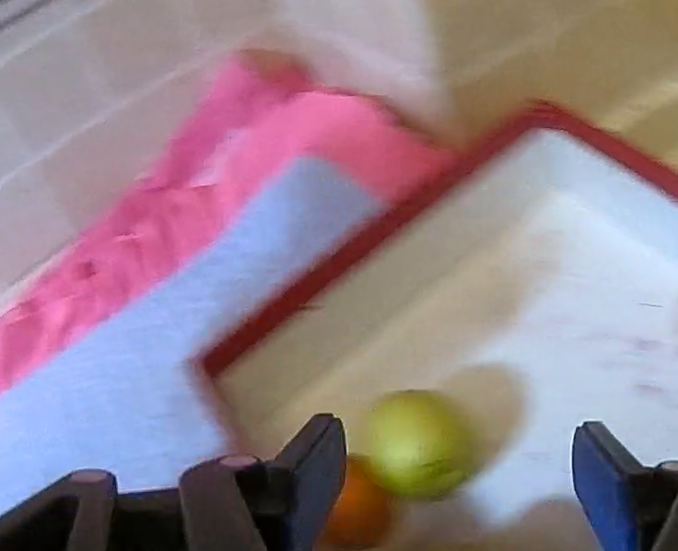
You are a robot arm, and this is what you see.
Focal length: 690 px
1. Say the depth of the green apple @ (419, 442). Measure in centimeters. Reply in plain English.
Estimated at 27.7 cm.
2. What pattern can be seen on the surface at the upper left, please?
Pale lines forming a grid
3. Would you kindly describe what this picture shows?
A dark gripper reaches over a red-rimmed white tray holding a round green item and a round orange one, with light blue and pink fabric beside it.
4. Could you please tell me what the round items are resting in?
A white tray with a red rim
